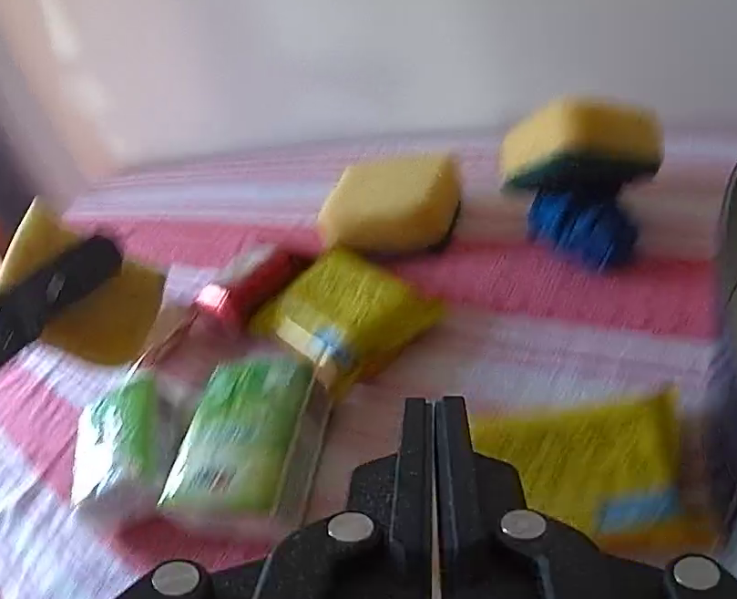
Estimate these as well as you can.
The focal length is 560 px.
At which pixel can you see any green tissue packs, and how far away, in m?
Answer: (236, 444), 0.196 m
